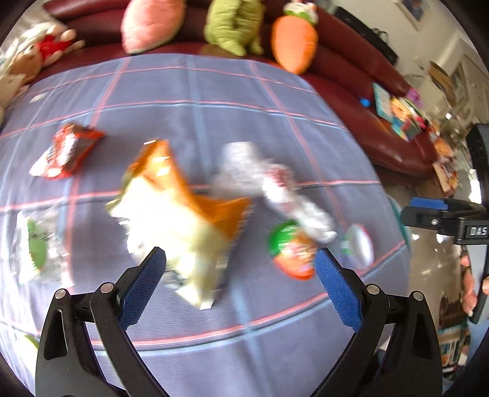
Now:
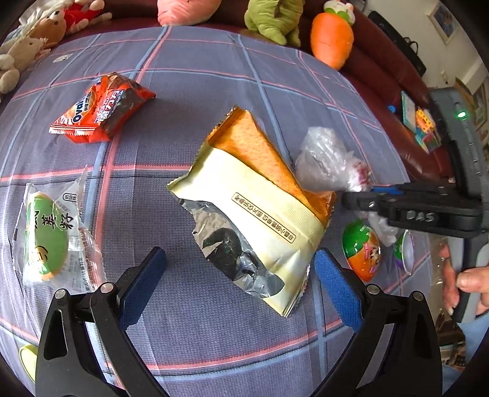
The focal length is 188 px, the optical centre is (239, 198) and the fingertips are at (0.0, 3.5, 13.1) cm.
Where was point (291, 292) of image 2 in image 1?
[201, 288]
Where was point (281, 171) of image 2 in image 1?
[181, 189]
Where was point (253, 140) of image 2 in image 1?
[163, 167]
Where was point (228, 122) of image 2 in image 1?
[144, 154]
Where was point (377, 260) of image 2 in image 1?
[311, 258]
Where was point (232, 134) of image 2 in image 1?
[147, 164]
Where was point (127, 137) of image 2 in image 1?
[85, 172]
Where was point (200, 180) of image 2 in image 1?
[125, 203]
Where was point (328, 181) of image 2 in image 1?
[241, 188]
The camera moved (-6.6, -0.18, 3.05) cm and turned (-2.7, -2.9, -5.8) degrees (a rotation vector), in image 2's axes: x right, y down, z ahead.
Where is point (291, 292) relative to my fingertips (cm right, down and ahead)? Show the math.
Match in image 1: (201, 288)
Lens distortion: too large to triangulate
Depth by eye ≈ 11.1 cm
Right of the camera ≈ 3.5 cm
Down from the camera ≈ 6.2 cm
From the fingertips = (right, down, depth) - fingertips = (3.5, 6.2, 11.1) - (0.0, 3.5, 13.1) = (3.5, 2.7, -2.0) cm
If I closed now, would that point be between the fingertips? no
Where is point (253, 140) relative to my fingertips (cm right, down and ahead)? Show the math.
Match in image 1: (163, 167)
Lens distortion: too large to triangulate
Depth by eye ≈ 12.5 cm
Right of the camera ≈ 1.0 cm
Down from the camera ≈ -4.0 cm
From the fingertips = (right, down, depth) - fingertips = (1.0, -4.0, 12.5) - (0.0, 3.5, 13.1) = (1.0, -7.5, -0.6) cm
If I closed now, would that point be between the fingertips? no
